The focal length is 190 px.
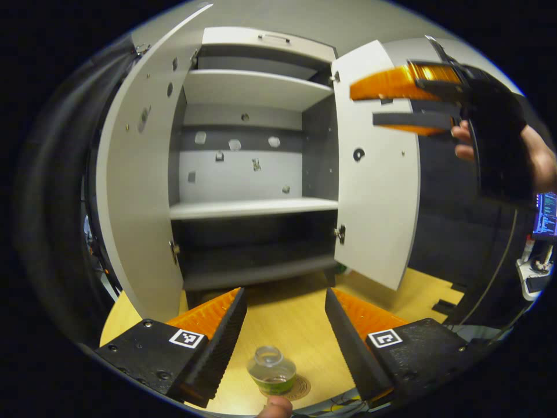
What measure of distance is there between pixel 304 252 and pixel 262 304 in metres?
0.24

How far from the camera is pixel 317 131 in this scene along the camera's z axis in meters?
0.62

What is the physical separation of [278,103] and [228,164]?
1.118 ft

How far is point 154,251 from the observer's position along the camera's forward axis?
23.7 centimetres

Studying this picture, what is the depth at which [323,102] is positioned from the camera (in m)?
0.56

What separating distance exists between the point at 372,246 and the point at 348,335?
1.235ft

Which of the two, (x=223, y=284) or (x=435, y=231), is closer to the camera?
(x=223, y=284)

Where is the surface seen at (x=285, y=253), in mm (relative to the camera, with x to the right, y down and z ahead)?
(21, 167, 590)

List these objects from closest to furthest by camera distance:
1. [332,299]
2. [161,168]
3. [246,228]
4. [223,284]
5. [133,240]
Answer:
1. [332,299]
2. [133,240]
3. [161,168]
4. [223,284]
5. [246,228]

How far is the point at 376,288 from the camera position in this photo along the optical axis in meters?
0.52

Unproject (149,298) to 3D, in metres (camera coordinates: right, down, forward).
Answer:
(-0.169, 0.129, 0.169)

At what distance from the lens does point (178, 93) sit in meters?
0.32

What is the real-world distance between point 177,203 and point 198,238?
168 mm

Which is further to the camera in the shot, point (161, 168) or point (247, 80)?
point (247, 80)

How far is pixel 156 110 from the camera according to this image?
20.7cm

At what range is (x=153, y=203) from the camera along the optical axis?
0.840 feet

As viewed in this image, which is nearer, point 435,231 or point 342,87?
point 342,87

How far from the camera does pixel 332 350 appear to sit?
0.29 m

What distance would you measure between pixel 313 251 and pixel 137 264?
52.8 cm

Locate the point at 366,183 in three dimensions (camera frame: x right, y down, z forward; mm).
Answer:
(215, -71, 412)

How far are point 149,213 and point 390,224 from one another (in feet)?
1.50

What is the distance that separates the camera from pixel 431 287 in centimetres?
45.5

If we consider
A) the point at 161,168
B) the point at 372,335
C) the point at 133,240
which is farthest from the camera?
the point at 161,168
